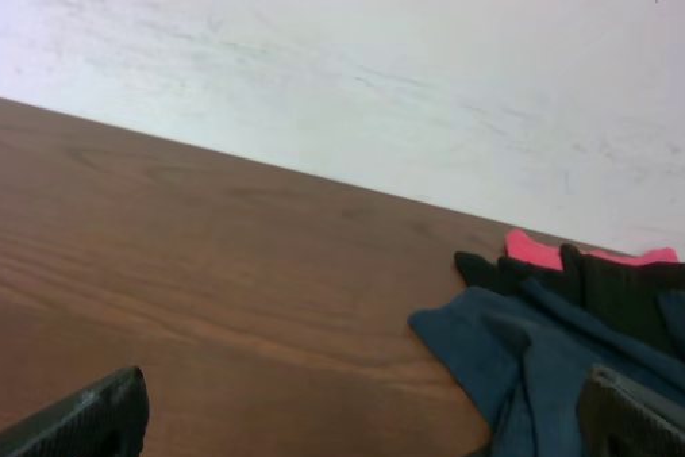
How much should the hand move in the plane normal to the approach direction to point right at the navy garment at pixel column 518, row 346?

Right: 12.3 centimeters, down: 14.6 centimeters

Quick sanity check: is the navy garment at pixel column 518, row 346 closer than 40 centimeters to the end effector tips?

Yes

